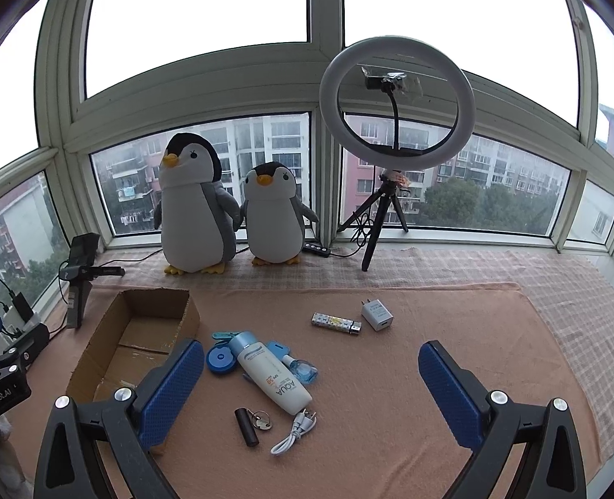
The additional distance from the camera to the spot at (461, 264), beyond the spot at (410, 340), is 17 centimeters.
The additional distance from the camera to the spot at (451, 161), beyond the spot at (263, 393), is 25 centimeters.
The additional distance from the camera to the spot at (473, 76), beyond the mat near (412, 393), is 9 centimeters.
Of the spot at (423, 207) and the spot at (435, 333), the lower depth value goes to the spot at (435, 333).
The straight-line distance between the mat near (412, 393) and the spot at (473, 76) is 65 centimeters.
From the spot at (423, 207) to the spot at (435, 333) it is 37 centimeters.
